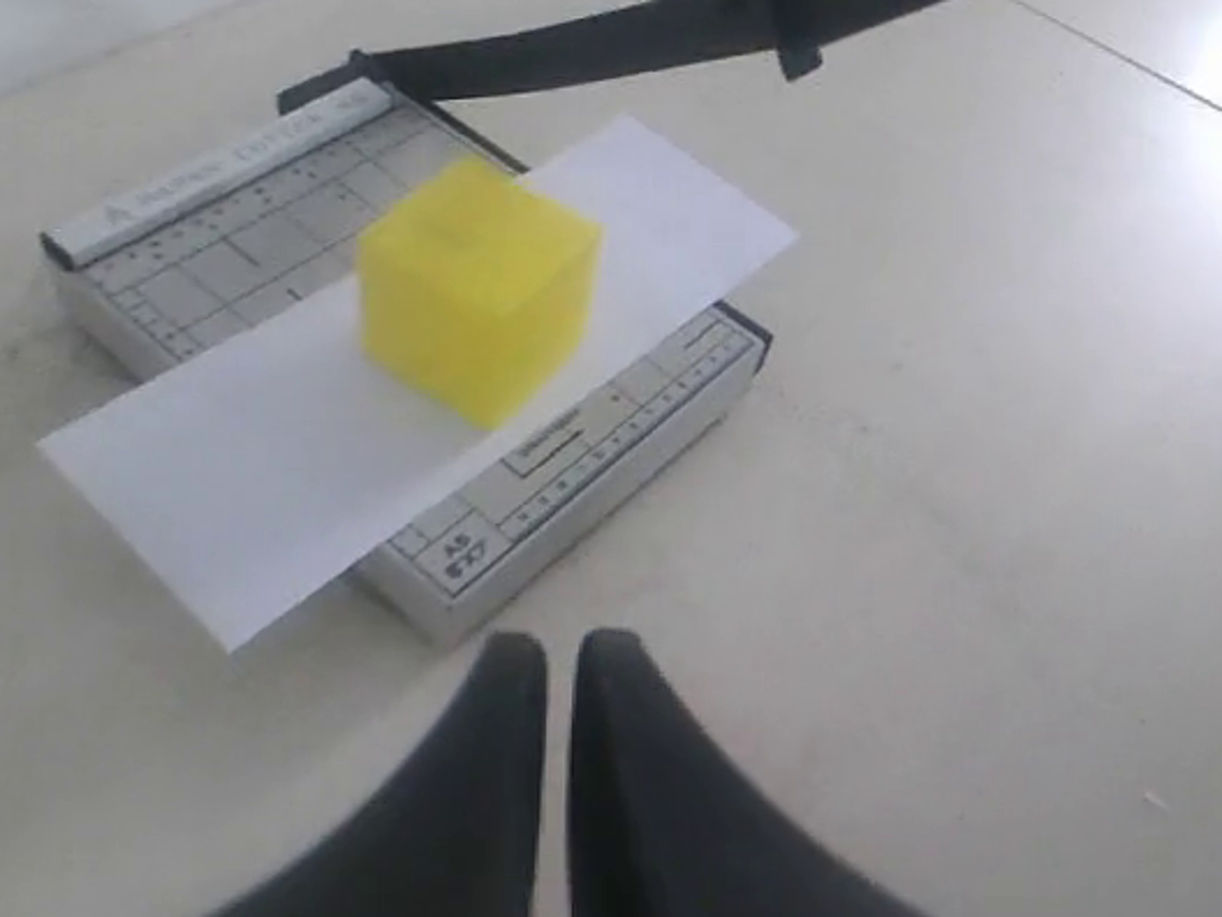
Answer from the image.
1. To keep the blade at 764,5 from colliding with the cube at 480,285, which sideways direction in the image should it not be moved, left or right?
Left.
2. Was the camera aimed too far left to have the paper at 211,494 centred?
No.
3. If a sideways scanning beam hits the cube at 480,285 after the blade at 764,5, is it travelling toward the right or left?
Left.
